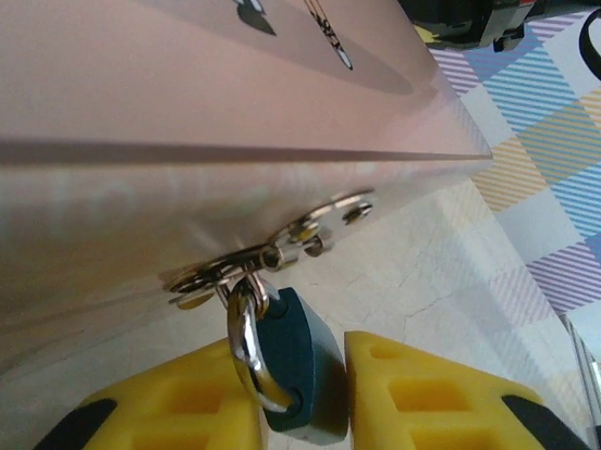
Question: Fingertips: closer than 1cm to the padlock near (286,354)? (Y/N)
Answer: N

